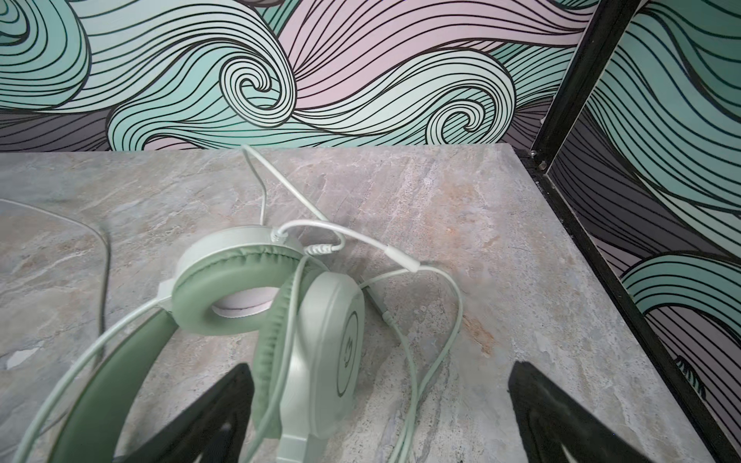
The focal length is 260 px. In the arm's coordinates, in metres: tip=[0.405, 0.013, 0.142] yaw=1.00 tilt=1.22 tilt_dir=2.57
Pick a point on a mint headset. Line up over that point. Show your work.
Mint headset: pixel (251, 282)
Where the gripper would land: (373, 434)
Gap right in the image ≈ -0.089 m
Gap up in the image ≈ 0.072 m
Image right, in the arm's axes = (cos(yaw), sin(yaw)) = (cos(1.00), sin(1.00)) = (0.540, 0.841)
Image up, in the arm's axes = (-sin(yaw), cos(yaw)) = (-0.841, 0.540)
Move = gap right * image right + gap up * image up = -0.089 * (0.540, 0.841) + 0.072 * (-0.841, 0.540) = (-0.109, -0.036) m
Goal = tip + move = (0.405, 0.013) + (-0.109, -0.036) = (0.296, -0.023) m
Length of the move = sqrt((-0.109)^2 + (-0.036)^2) = 0.115 m
Lined up already (within 0.02 m)? 0.115 >= 0.02, so no
